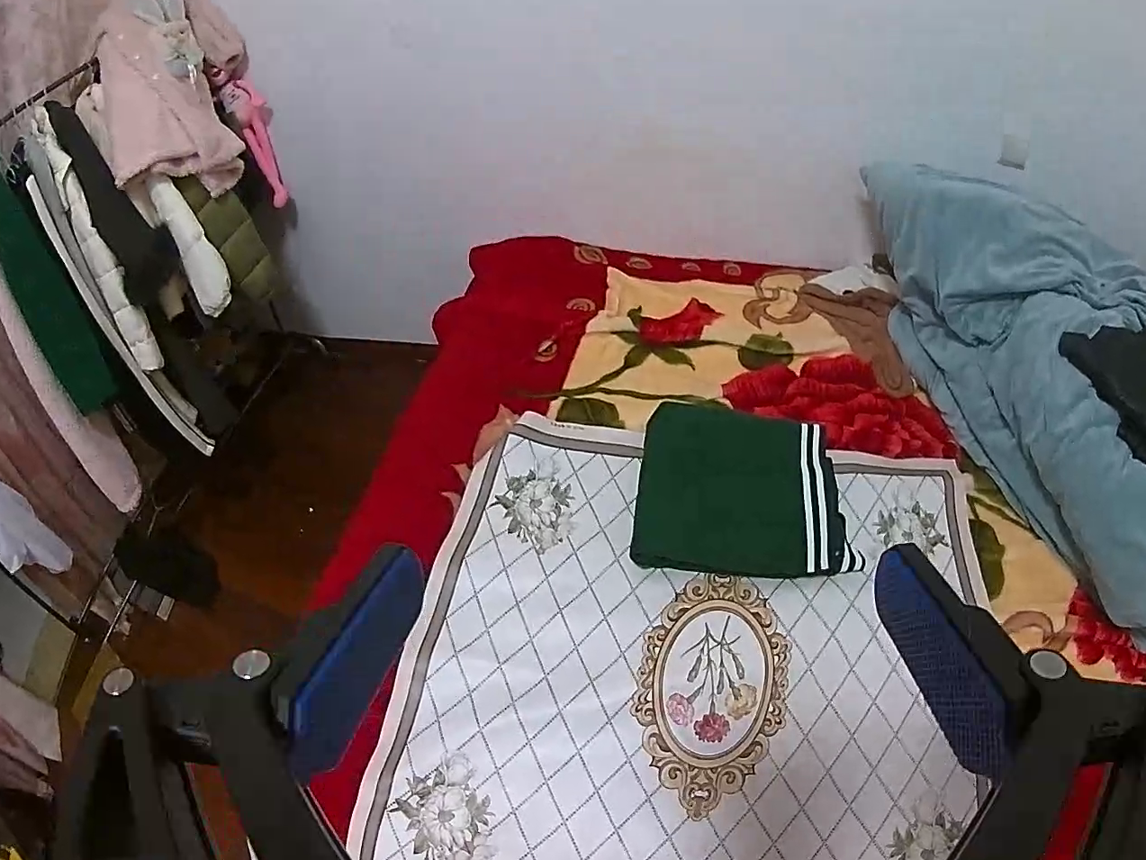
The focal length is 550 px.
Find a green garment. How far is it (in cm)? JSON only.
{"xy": [737, 504], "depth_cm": 83.4}
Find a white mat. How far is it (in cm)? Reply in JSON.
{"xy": [553, 675], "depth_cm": 63.6}
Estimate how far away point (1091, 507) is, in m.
0.622
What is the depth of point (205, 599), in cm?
102.4
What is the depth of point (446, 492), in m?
0.847
